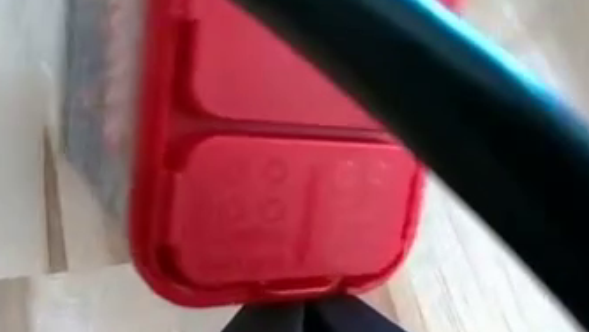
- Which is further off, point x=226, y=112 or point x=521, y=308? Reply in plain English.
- Point x=521, y=308.
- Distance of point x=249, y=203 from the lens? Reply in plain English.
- It's roughly 7.5 cm from the lens.
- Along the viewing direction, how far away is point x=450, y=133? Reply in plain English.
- Roughly 4.1 cm from the viewpoint.
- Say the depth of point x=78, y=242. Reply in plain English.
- 16.7 cm from the camera.
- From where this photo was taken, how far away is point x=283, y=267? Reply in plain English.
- Around 7.9 cm.
